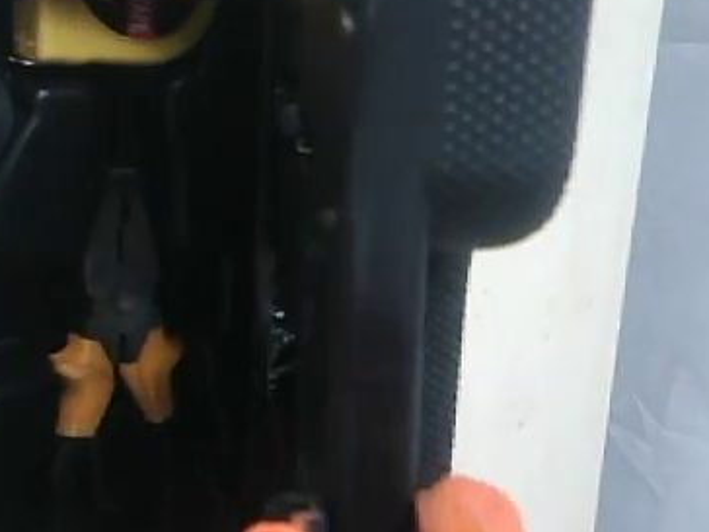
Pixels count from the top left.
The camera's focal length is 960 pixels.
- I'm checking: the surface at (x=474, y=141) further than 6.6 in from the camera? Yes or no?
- no
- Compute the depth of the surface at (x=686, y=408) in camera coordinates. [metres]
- 0.67 m
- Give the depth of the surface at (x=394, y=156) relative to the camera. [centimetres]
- 10 cm
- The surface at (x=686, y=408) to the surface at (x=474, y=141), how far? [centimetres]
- 62 cm
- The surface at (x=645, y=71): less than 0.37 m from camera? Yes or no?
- no
